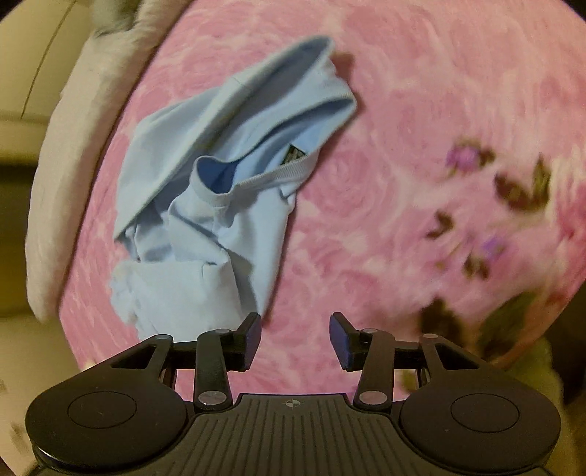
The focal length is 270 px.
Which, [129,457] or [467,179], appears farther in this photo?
[467,179]

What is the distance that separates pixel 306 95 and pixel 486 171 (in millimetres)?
201

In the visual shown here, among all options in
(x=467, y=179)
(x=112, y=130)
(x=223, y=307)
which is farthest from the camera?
(x=112, y=130)

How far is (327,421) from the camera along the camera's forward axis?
0.053 m

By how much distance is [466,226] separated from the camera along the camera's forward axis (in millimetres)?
219

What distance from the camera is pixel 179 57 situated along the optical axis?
1.250ft

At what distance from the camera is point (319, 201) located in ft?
0.956

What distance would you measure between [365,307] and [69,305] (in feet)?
3.146

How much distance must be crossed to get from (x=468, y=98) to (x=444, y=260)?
17.1cm

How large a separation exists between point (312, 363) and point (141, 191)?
13.12 inches

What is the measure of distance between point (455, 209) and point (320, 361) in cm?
22.1

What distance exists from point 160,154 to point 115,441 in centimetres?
37.8

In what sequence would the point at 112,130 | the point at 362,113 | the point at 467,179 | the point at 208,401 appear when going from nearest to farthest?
the point at 208,401
the point at 467,179
the point at 362,113
the point at 112,130

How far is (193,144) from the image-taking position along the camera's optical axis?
0.301 m

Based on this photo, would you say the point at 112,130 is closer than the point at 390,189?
No

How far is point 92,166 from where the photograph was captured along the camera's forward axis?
1.788 ft

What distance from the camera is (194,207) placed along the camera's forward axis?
0.306m

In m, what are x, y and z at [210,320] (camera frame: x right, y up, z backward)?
(-0.087, -0.072, -0.316)

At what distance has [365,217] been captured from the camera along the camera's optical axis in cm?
26.9

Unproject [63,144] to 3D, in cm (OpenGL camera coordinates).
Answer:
(-54.8, 28.7, -47.8)

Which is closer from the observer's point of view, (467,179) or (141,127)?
(467,179)

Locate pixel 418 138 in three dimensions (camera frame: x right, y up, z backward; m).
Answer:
(0.133, 0.119, -0.232)

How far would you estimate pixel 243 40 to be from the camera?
1.043 ft
